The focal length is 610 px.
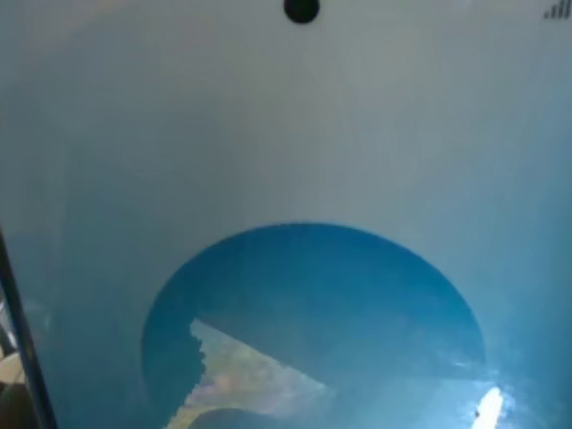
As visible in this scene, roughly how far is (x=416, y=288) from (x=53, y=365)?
0.160 ft

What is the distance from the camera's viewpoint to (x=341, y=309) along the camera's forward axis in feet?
0.246

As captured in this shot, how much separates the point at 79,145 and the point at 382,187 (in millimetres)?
34

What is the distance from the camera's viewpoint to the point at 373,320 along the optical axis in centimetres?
7.5

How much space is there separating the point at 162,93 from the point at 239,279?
0.076 feet

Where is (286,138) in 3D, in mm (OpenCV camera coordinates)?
(0, -8, 68)

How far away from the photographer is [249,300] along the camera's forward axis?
76 millimetres

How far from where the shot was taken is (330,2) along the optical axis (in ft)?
0.203

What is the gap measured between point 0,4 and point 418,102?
0.044 metres

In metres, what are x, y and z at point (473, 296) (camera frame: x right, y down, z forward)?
(0.023, 0.010, 0.073)

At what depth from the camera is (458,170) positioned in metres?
0.067

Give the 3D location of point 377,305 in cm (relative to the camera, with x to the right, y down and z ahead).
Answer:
(1.1, 1.1, 7.4)

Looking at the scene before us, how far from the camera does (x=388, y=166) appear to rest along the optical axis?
0.221ft

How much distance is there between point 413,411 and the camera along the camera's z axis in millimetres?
80

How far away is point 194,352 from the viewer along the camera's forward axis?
0.079 metres

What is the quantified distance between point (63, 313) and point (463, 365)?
0.052 m

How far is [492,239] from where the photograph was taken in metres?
0.070
